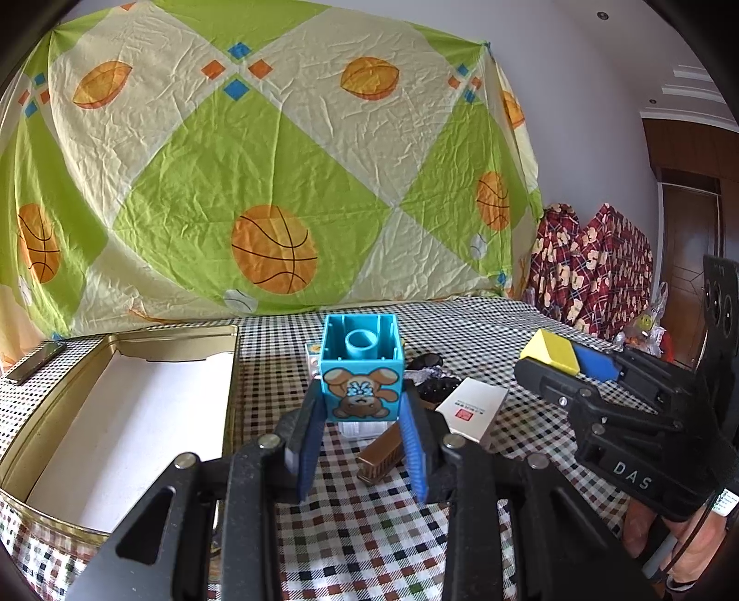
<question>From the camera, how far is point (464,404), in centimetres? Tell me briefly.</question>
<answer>Point (464,404) sits 19.2 cm from the camera.</answer>
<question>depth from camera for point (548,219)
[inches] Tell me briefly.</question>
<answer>Point (548,219) sits 30.2 in from the camera.</answer>
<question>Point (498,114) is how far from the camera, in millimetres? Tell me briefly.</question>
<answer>In this image, the depth of point (498,114) is roughly 582 mm.</answer>
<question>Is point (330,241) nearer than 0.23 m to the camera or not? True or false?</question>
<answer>False.</answer>
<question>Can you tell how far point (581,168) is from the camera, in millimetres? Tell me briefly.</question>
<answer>The depth of point (581,168) is 794 mm.</answer>
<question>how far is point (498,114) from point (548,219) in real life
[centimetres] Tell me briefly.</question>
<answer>The segment joining point (548,219) and point (498,114) has a length of 39.2 cm.</answer>
